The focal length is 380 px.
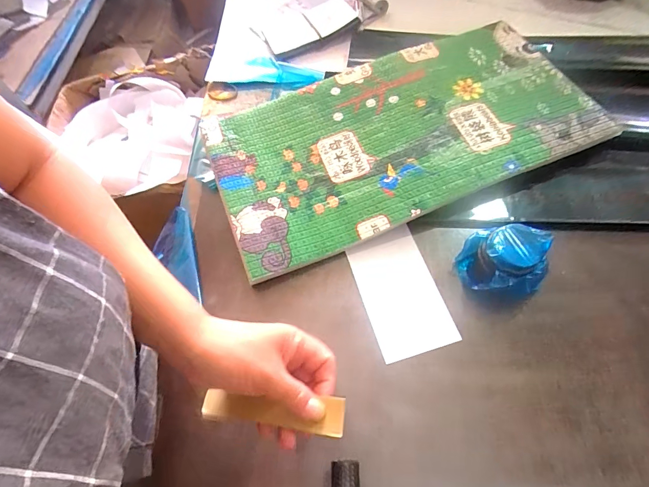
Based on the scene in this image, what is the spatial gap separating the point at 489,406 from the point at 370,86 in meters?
0.432

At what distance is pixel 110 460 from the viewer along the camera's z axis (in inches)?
7.82

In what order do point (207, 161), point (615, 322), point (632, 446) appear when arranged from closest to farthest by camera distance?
point (632, 446), point (615, 322), point (207, 161)

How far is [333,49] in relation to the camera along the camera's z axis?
68.3 centimetres

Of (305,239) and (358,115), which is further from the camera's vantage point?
(358,115)

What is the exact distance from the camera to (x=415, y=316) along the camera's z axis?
39.7cm

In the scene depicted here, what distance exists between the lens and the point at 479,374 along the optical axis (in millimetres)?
363

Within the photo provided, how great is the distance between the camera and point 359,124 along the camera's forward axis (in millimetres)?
514

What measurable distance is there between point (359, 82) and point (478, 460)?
1.587ft

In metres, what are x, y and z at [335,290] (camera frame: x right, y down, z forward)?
(0.012, 0.052, 0.418)

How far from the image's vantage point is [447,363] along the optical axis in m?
0.372

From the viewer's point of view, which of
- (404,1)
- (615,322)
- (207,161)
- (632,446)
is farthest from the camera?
(404,1)

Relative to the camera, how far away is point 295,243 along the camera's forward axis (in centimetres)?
44.0

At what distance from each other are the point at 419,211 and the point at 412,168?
63 mm

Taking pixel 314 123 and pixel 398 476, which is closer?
pixel 398 476

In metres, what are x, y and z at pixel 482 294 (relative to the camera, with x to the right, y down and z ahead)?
(0.168, 0.054, 0.403)

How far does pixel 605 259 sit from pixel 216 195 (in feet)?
1.484

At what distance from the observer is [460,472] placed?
32.7 centimetres

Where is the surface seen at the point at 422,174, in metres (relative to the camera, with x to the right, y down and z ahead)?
(0.119, -0.083, 0.459)

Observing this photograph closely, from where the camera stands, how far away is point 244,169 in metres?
0.496

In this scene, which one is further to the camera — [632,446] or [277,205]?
[277,205]

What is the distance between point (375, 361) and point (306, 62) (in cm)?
56.5

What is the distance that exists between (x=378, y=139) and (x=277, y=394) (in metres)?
0.341
